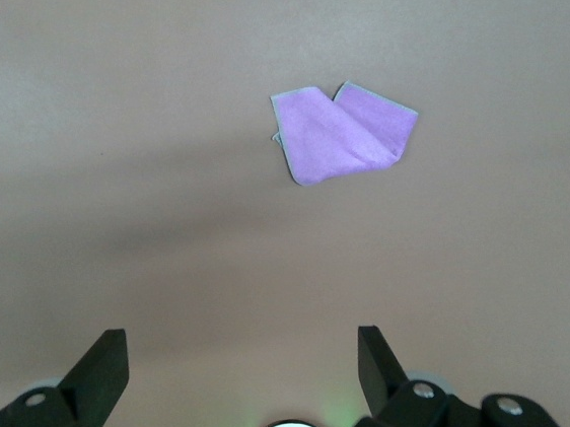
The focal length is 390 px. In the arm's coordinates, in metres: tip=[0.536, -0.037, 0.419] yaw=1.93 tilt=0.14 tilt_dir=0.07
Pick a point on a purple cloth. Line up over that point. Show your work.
Purple cloth: pixel (352, 133)
Going straight down, the gripper lands at: (270, 160)
Offset right in the picture ≈ 0.113 m
Offset up in the picture ≈ 0.040 m
Picture right, in the arm's axes = (cos(yaw), sin(yaw)) = (cos(1.93), sin(1.93)) = (-0.352, 0.936)
Picture up, in the arm's axes = (-sin(yaw), cos(yaw)) = (-0.936, -0.352)
Move = offset right × picture right + offset up × picture up = 0.113 × (-0.352, 0.936) + 0.040 × (-0.936, -0.352) = (-0.077, 0.092) m
Target = tip + move = (0.536, -0.037) + (-0.077, 0.092) = (0.459, 0.055) m
Distance to move = √((-0.077)² + 0.092²) = 0.120 m
Lined up already (within 0.02 m)? 0.120 ≥ 0.02, so no
